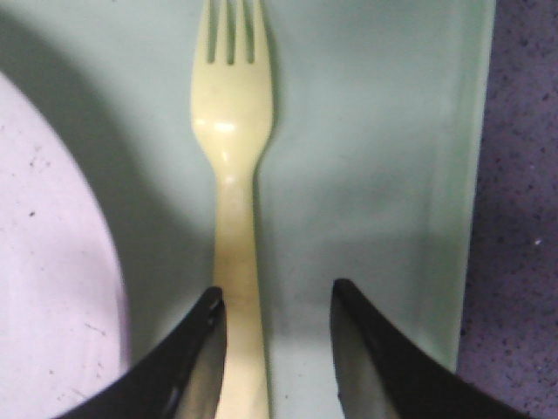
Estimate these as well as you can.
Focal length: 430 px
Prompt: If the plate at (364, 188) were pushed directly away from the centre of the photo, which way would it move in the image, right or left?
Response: Right

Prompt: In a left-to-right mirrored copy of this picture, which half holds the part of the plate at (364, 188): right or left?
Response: Left

